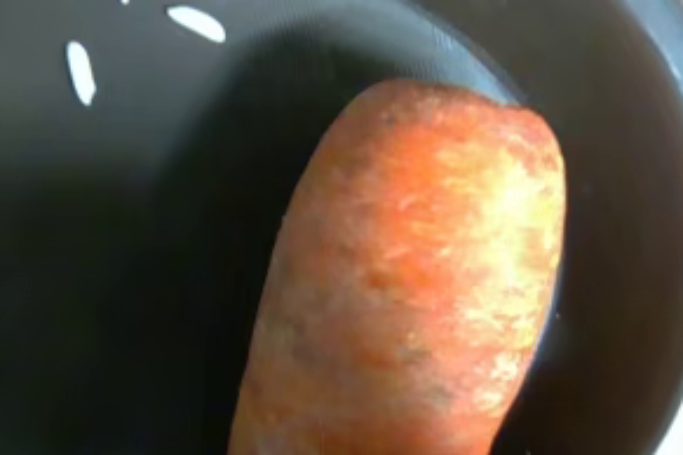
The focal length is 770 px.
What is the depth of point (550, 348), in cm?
9.9
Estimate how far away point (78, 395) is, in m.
0.101
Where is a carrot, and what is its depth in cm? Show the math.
Location: (418, 245)
Opposite edges: (246, 366), (496, 430)
Size in the image = sqrt((496 - 246)^2 + (430 - 366)^2) = 258 px
Real size ≈ 2.6 cm
Distance from the camera = focal length * real size / size in the image = 770 * 2.6 / 258 = 7.8 cm
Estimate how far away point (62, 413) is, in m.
0.102
